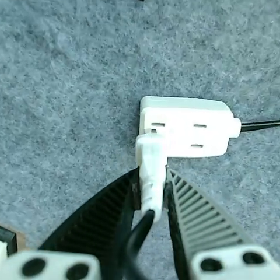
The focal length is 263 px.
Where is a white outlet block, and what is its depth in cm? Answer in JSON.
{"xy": [193, 125], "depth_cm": 13.7}
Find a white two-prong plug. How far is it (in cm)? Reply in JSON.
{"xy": [151, 166], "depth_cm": 12.0}
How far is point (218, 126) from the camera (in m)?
0.140
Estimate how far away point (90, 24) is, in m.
0.133
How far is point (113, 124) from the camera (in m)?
0.155
